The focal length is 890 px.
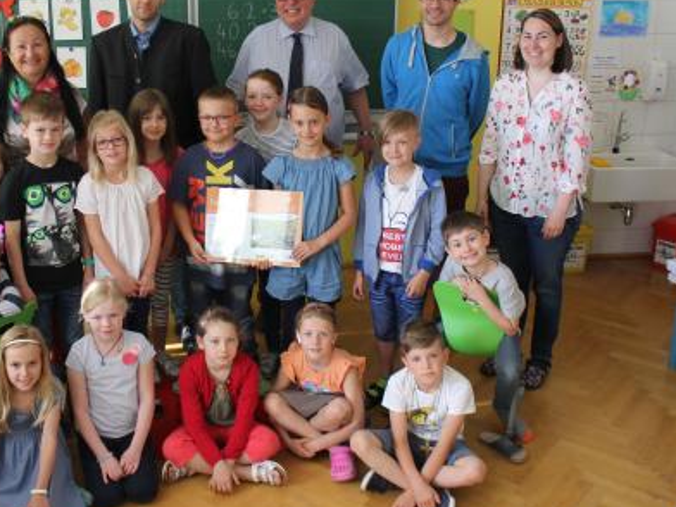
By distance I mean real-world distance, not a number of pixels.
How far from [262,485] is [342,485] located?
1.00ft

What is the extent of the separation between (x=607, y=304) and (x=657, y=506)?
2.01 m

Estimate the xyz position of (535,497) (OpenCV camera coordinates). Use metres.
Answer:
(0.73, 0.91, 3.42)

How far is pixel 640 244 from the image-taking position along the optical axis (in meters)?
5.99

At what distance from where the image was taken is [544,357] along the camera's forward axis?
4.29m

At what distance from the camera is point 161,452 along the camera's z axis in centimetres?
358

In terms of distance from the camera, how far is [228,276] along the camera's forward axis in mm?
3916

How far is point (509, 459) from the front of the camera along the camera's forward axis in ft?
12.0

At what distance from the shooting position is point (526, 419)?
3.97 metres

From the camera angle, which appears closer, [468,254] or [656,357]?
[468,254]

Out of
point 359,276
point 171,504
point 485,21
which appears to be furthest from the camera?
point 485,21

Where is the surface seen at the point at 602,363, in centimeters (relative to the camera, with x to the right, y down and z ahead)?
(129, 54, 452)

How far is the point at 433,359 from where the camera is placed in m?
3.27

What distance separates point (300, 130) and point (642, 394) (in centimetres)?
200

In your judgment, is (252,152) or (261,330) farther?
(261,330)

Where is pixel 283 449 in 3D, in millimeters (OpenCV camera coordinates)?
(-222, 797, 3649)

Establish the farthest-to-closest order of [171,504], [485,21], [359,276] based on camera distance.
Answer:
1. [485,21]
2. [359,276]
3. [171,504]

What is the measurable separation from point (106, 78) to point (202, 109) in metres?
0.62

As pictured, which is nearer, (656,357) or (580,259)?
(656,357)

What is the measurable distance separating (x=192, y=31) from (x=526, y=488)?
7.88 ft

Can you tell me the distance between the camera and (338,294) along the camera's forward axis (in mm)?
3898

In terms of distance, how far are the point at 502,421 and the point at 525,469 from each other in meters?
0.26

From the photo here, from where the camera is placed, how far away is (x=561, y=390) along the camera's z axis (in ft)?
13.9
